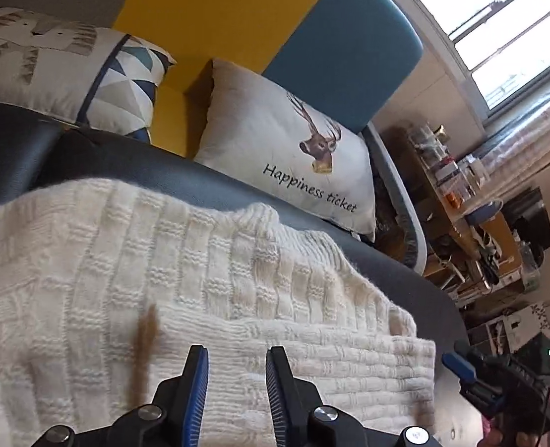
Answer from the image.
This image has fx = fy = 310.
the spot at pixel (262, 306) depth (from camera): 23 centimeters.
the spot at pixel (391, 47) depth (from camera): 76 centimeters.
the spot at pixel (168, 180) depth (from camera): 25 centimeters.
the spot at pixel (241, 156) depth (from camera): 59 centimeters.
